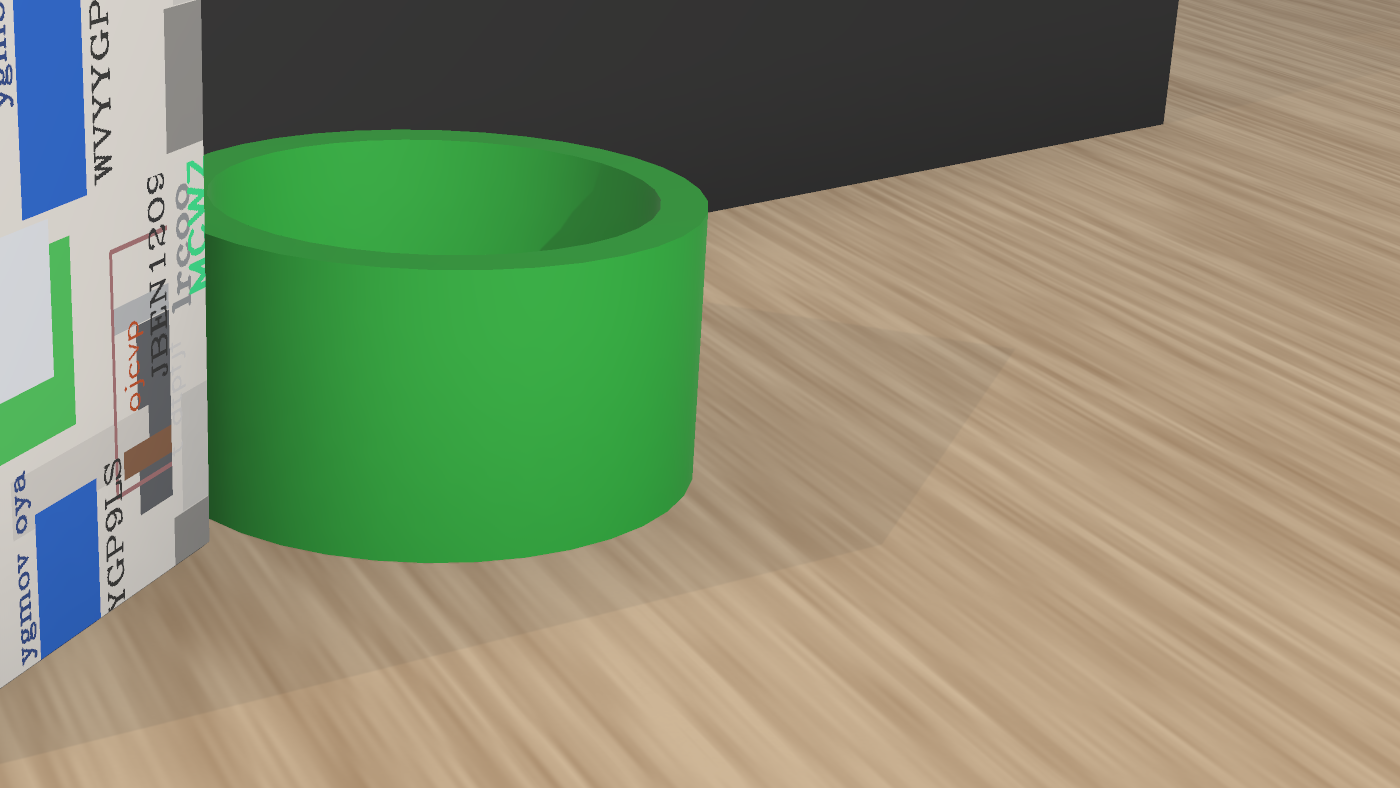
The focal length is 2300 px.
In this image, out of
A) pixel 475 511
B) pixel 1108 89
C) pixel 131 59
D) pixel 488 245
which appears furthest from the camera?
pixel 1108 89

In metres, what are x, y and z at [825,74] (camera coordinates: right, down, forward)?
(0.032, -0.082, 0.589)

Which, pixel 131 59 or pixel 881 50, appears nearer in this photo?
pixel 131 59

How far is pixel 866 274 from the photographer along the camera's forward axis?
20.84 inches

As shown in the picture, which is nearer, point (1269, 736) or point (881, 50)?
point (1269, 736)

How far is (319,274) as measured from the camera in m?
0.348

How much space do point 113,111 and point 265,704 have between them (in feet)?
0.276

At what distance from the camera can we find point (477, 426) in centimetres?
35.6

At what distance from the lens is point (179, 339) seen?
344 millimetres

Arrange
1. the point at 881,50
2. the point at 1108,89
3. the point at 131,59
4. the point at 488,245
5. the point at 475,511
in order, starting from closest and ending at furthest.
the point at 131,59 → the point at 475,511 → the point at 488,245 → the point at 881,50 → the point at 1108,89

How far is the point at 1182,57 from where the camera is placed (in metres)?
0.810

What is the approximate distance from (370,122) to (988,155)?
0.708ft

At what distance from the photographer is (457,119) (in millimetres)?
509

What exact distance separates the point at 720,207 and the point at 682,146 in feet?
0.074

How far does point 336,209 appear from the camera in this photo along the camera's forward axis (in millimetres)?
422

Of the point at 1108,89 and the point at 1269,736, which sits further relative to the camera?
the point at 1108,89

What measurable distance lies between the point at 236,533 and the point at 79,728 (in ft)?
0.223

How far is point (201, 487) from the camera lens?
0.358m

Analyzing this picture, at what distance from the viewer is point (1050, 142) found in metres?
0.665

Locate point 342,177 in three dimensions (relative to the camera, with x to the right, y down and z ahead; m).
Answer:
(-0.065, -0.040, 0.421)

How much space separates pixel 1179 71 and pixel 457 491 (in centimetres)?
48.8

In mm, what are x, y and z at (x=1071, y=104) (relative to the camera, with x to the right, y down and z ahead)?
(108, -84, 667)
